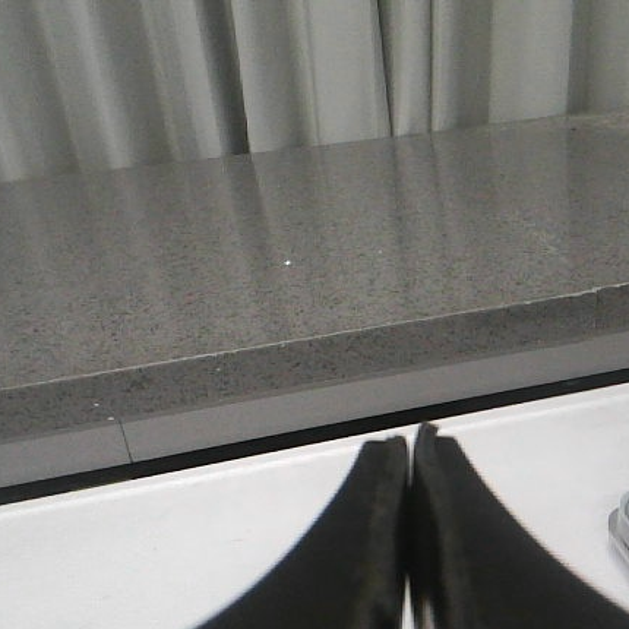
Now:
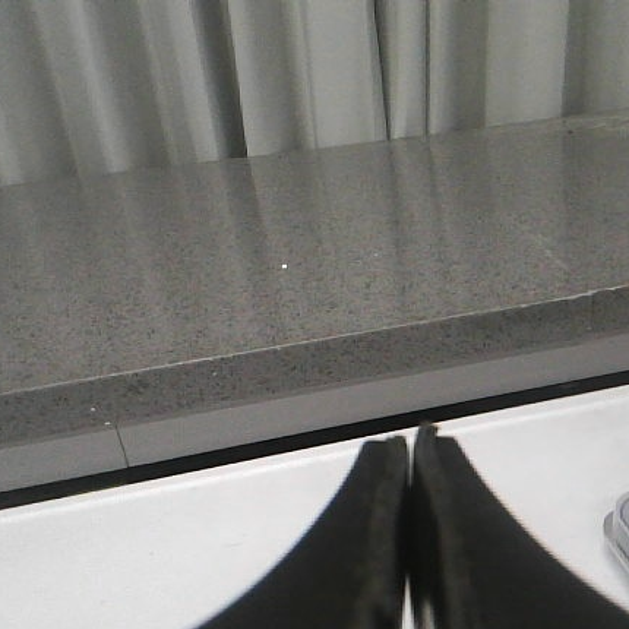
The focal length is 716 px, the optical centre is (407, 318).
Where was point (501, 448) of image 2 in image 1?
[504, 445]
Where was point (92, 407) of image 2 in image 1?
[96, 402]
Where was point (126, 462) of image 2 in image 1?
[130, 458]
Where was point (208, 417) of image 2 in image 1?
[211, 413]
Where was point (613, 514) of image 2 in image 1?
[618, 511]
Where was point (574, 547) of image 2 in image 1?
[578, 545]
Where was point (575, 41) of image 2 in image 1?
[579, 39]
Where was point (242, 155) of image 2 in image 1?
[244, 152]
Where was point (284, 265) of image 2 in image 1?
[288, 261]
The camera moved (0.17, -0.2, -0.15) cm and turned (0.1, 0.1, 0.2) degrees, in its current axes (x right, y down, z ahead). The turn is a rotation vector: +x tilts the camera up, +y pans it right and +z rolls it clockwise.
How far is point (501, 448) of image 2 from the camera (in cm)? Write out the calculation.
Match in image 1: (504, 445)
Lens distortion: small
Without the rotation = (504, 445) rotated by (-0.1, -0.1, -0.2) degrees = (503, 446)
Disparity in x = 503 - 501 = 2 px, too small to triangulate
Depth by eye ~ 55.1 cm
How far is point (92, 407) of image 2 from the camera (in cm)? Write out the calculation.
Match in image 1: (96, 402)
Lens distortion: small
Without the rotation = (96, 402) rotated by (-0.1, -0.1, -0.2) degrees = (95, 404)
Disparity in x = 95 - 92 = 3 px, too small to triangulate
Depth by eye ~ 51.2 cm
